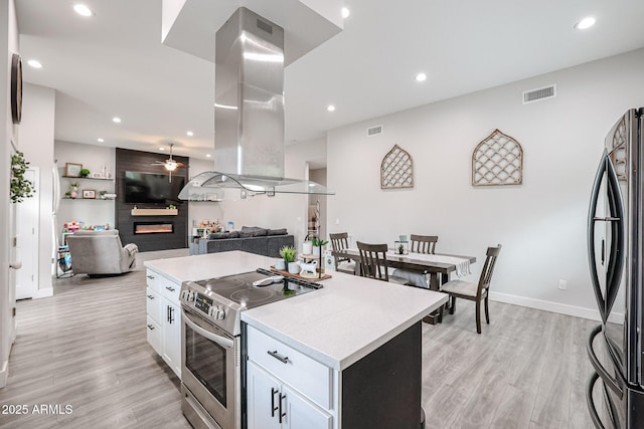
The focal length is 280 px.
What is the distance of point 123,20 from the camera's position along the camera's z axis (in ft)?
9.02

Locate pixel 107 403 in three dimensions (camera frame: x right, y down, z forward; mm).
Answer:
(-1545, 1360, 1995)

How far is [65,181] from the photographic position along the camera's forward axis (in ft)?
25.1

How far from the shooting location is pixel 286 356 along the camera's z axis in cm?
115

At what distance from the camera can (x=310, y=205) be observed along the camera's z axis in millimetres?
8602

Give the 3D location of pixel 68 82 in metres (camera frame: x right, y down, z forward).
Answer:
(-3.77, -1.96, 4.13)

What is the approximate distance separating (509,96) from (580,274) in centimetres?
260

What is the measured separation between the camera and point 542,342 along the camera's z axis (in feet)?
9.47

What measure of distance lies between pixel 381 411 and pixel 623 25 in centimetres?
422

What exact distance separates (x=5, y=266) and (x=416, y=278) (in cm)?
408

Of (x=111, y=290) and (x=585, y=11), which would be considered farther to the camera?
(x=111, y=290)

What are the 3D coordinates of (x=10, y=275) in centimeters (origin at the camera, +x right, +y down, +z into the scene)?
(-296, 58, 263)

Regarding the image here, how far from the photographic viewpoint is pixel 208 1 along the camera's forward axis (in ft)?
5.03

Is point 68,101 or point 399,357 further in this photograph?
point 68,101

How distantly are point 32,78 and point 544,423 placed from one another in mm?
6851

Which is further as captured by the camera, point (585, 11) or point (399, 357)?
point (585, 11)

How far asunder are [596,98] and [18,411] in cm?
633

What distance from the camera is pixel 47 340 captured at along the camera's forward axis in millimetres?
2891

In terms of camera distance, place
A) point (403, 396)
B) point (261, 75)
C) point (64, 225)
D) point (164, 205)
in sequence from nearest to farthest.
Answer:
1. point (403, 396)
2. point (261, 75)
3. point (64, 225)
4. point (164, 205)

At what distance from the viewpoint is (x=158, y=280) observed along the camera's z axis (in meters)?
2.35

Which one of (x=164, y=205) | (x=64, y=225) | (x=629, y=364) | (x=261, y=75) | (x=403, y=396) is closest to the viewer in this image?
(x=629, y=364)

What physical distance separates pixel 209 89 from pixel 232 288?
3.80 meters

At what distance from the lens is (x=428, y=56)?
3379 millimetres
